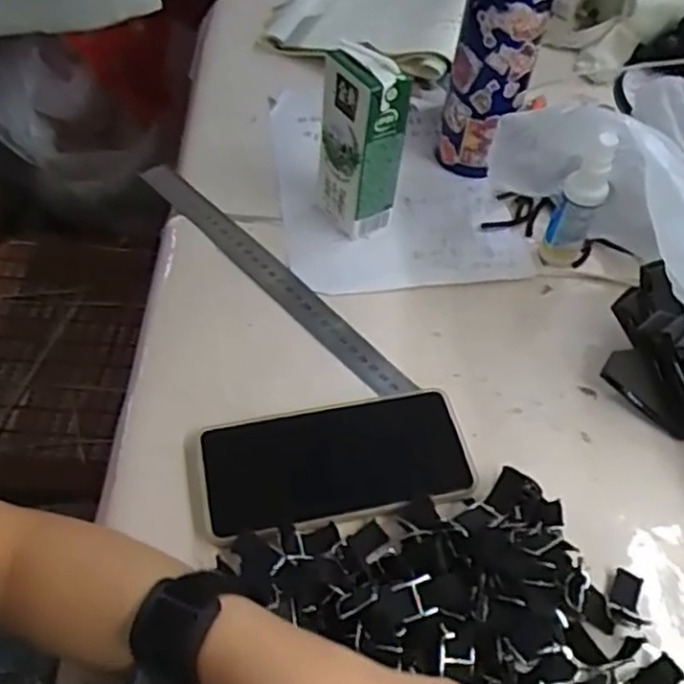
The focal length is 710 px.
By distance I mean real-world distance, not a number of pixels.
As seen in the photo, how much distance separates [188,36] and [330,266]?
65.1 cm

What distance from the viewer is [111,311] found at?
2.612 ft

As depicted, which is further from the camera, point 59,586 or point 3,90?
point 3,90

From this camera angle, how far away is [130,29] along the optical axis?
3.307 ft

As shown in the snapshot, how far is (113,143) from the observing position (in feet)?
3.579

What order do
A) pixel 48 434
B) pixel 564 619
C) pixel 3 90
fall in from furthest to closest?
pixel 3 90 > pixel 48 434 > pixel 564 619

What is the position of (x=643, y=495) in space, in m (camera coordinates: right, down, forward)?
(0.189, 0.097, 0.444)

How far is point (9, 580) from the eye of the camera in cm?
33.2

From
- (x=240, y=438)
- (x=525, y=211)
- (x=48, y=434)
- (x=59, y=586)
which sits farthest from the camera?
(x=48, y=434)

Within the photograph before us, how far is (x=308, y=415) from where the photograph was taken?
45.7 cm

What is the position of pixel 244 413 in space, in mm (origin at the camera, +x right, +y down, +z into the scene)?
(-62, 46, 453)

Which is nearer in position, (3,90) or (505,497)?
(505,497)

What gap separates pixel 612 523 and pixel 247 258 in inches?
12.27

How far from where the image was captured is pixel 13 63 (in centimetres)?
102.4

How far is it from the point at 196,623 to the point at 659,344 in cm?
32.7

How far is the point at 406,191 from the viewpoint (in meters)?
0.597

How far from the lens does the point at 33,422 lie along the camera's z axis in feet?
2.318

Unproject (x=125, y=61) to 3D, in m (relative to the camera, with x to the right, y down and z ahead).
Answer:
(-0.322, -0.415, 1.048)

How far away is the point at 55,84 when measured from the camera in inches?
42.36

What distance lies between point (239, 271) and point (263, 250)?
0.026m

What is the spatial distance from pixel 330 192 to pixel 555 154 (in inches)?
6.66

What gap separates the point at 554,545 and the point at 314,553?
134 mm

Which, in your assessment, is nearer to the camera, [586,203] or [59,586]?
[59,586]
